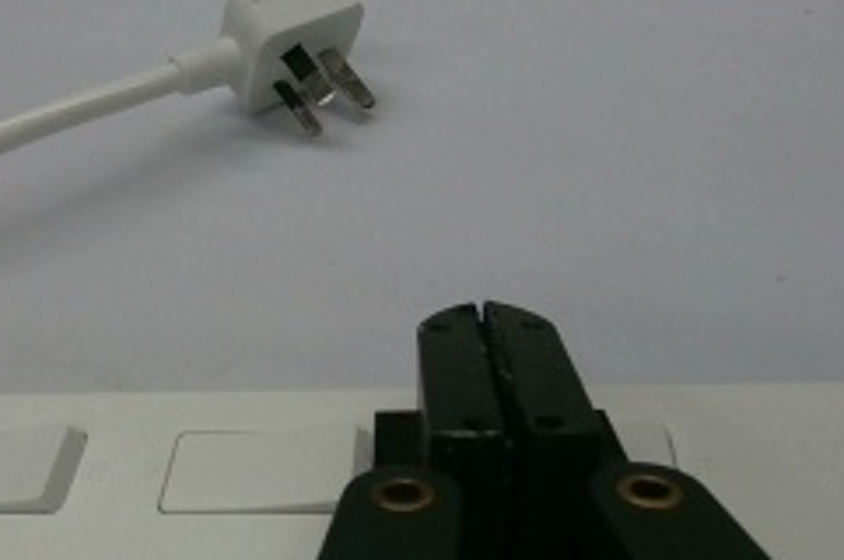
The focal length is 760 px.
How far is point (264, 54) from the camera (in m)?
0.20
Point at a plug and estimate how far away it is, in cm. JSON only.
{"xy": [288, 26], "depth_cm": 19.5}
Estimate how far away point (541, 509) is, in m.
0.07
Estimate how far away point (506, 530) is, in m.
0.08
